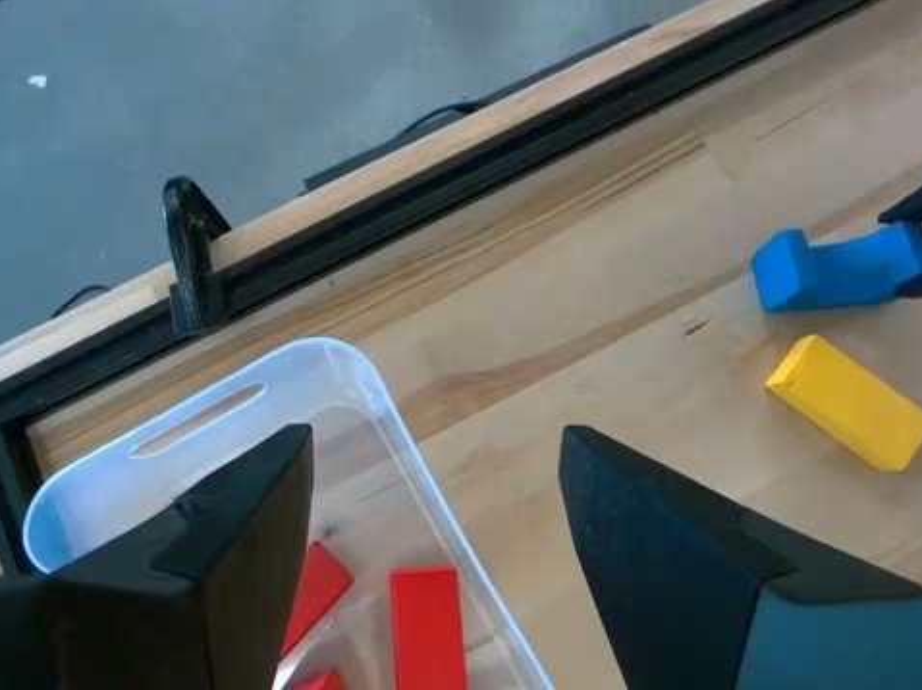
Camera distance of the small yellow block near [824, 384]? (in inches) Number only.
10.9
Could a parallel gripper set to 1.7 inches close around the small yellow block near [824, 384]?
yes
